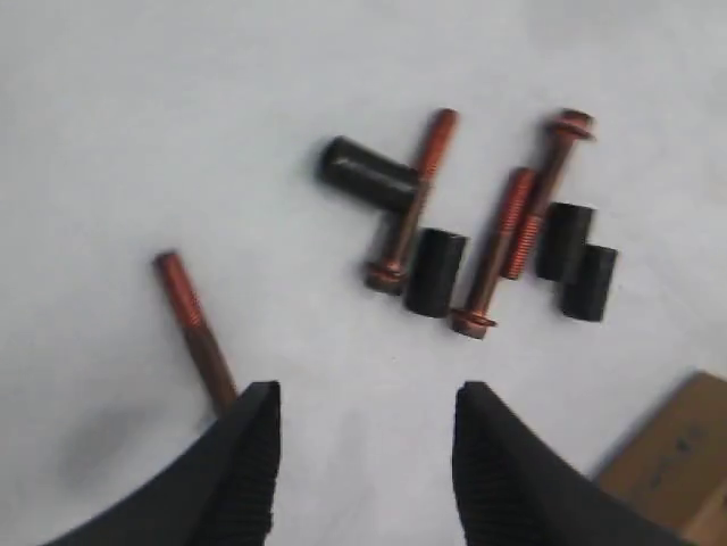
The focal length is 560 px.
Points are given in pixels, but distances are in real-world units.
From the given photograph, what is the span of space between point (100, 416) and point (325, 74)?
5.79 inches

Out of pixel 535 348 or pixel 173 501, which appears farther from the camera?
pixel 535 348

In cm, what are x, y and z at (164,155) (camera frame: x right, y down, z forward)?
(-7.2, -3.3, 19.4)

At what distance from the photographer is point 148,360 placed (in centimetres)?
20.4

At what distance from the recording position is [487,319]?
9.70 inches

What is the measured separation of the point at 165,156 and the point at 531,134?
14.5 cm

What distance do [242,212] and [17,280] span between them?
7.6 centimetres

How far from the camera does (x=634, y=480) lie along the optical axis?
26.5 cm

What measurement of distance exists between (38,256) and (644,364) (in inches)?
10.41

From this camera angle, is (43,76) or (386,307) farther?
(386,307)

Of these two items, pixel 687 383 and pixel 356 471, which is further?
pixel 687 383

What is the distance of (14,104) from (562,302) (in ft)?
0.732

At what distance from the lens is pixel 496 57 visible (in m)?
0.225

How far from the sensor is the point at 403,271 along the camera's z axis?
21.6 centimetres

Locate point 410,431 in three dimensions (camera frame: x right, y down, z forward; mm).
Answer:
(17, 78, 242)

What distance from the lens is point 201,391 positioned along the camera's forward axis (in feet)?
0.695

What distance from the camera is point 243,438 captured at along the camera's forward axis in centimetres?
9.3

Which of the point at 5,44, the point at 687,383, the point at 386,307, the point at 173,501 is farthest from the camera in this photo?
the point at 687,383

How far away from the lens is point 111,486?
20.7 centimetres

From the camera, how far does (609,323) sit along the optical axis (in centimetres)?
26.6

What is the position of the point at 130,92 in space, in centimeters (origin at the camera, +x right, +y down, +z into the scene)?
(-8.0, -5.2, 18.7)

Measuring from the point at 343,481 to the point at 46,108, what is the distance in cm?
17.8

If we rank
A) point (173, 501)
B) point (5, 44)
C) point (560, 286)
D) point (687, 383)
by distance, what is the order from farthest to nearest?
point (687, 383) → point (560, 286) → point (5, 44) → point (173, 501)
